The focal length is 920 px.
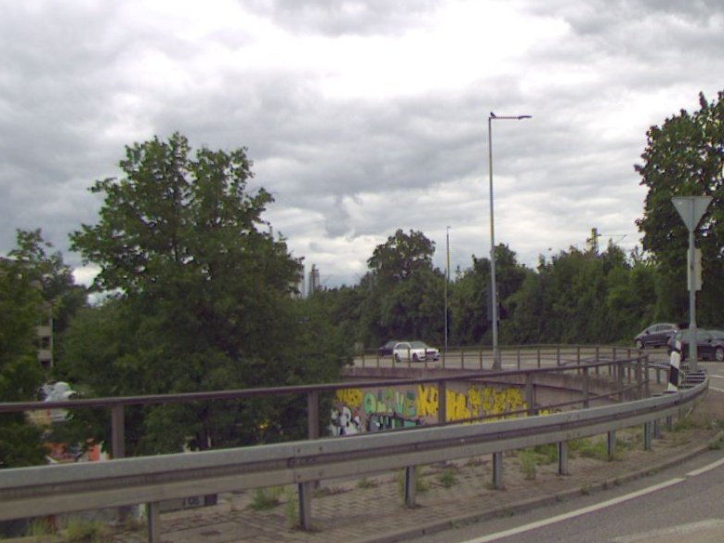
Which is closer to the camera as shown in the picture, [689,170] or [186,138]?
[186,138]

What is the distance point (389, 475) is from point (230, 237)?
62.8 ft

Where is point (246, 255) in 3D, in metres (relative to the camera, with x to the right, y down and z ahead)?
(-3.38, -0.43, 27.48)

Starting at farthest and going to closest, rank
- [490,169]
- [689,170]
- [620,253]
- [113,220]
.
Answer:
[620,253]
[689,170]
[490,169]
[113,220]

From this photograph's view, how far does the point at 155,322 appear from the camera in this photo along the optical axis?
1162 inches

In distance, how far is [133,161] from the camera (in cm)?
2923

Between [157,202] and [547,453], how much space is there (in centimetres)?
2054

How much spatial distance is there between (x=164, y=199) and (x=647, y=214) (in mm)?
40653

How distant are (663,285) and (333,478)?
196 feet

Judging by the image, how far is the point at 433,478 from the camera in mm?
9251

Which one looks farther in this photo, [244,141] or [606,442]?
[244,141]

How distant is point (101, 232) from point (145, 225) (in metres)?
1.33

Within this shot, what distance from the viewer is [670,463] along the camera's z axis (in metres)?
10.8

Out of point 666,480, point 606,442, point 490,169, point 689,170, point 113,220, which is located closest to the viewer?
point 666,480

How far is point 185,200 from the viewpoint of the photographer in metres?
31.4

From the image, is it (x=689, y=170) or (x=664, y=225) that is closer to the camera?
(x=664, y=225)

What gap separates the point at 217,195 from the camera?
2859 centimetres

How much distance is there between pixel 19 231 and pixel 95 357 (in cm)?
416

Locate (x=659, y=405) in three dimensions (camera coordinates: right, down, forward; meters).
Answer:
(3.99, 1.74, 12.13)

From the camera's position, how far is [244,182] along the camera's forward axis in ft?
99.9

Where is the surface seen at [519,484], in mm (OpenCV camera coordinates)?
(1586, 2052, 9067)

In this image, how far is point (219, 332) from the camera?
3051 centimetres

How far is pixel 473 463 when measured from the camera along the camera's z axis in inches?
401
